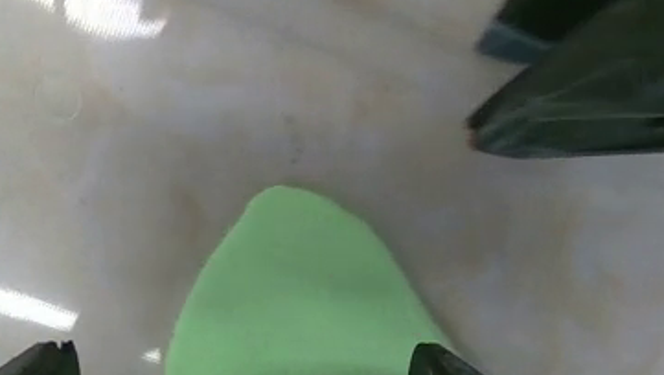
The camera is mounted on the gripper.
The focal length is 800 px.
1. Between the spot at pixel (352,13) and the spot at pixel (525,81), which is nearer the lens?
the spot at pixel (525,81)
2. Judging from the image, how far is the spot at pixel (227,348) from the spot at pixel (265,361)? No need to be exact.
0.01 m
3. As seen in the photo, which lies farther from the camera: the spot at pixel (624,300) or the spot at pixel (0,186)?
the spot at pixel (624,300)
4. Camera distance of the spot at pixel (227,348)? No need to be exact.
0.19 m
